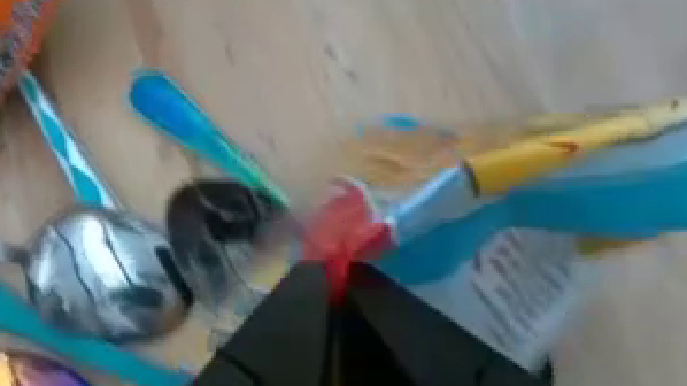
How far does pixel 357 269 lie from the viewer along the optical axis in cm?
10.1

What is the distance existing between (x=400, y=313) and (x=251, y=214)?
151mm

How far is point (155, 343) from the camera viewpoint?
232 mm

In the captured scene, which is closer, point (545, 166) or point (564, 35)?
point (545, 166)

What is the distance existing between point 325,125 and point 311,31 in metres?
0.037

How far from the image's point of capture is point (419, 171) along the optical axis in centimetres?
11.5

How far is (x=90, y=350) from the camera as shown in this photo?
0.766 ft

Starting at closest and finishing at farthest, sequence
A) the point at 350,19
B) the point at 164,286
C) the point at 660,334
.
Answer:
the point at 660,334 < the point at 164,286 < the point at 350,19

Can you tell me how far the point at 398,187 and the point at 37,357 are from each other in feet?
0.558

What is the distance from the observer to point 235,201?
0.237 m

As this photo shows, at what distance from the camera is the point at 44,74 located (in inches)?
11.10

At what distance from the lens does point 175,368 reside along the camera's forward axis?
229 millimetres

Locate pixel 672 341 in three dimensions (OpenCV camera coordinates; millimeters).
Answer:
(83, 38, 202)

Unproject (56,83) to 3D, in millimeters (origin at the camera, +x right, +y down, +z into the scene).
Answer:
(-113, -43, 279)

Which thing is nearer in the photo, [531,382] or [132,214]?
[531,382]

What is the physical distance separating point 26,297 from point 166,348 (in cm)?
6.0

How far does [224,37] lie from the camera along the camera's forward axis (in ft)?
0.875

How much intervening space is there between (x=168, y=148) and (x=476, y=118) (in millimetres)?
105

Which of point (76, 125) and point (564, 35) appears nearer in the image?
point (564, 35)

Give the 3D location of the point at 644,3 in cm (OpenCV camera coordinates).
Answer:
(9.0, -5.8, 23.3)

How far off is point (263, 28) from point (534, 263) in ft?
0.540

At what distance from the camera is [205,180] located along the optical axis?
0.244 metres

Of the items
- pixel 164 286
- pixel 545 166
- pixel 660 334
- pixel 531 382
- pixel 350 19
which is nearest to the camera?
pixel 531 382
